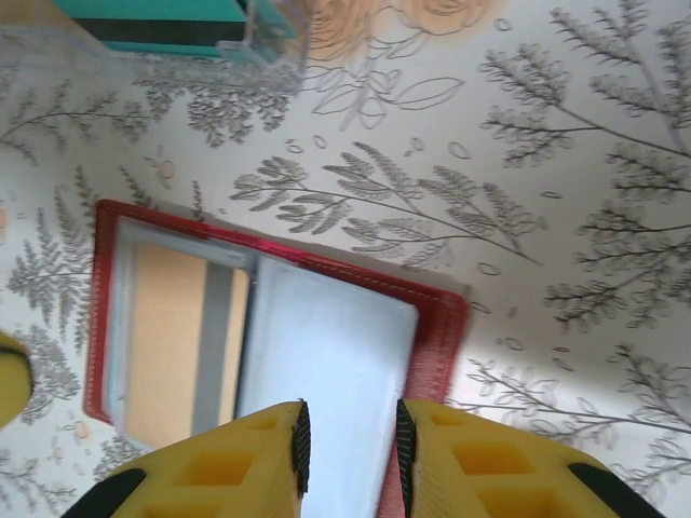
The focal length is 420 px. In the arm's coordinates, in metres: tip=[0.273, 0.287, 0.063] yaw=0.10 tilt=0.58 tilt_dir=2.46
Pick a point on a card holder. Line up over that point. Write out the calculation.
Card holder: at (394, 355)
Where the gripper would land: (409, 366)
Error right in the image: about -0.004 m
Error up in the image: about 0.004 m
Image right, in the arm's axes = (cos(yaw), sin(yaw)) = (cos(0.10), sin(0.10)) = (0.995, 0.100)
Image up, in the arm's axes = (-sin(yaw), cos(yaw)) = (-0.100, 0.995)
Move = error right * image right + error up * image up = -0.004 * (0.995, 0.100) + 0.004 * (-0.100, 0.995) = (-0.004, 0.004) m
Goal = tip + move = (0.273, 0.287) + (-0.004, 0.004) = (0.269, 0.291) m
Length of the move = sqrt((-0.004)^2 + 0.004^2) = 0.006 m
Lined up before the move (within 0.02 m)? 0.006 < 0.02, so yes
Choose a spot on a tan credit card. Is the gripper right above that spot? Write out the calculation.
Tan credit card: at (190, 299)
Where the gripper would land: (409, 366)
Error right in the image: about -0.082 m
Error up in the image: about 0.019 m
Image right, in the arm's axes = (cos(yaw), sin(yaw)) = (cos(0.10), sin(0.10)) = (0.995, 0.100)
Image up, in the arm's axes = (-sin(yaw), cos(yaw)) = (-0.100, 0.995)
Move = error right * image right + error up * image up = -0.082 * (0.995, 0.100) + 0.019 * (-0.100, 0.995) = (-0.083, 0.011) m
Goal = tip + move = (0.273, 0.287) + (-0.083, 0.011) = (0.190, 0.298) m
Length of the move = sqrt((-0.083)^2 + 0.011^2) = 0.084 m
Lined up (within 0.02 m)? 0.084 >= 0.02, so no
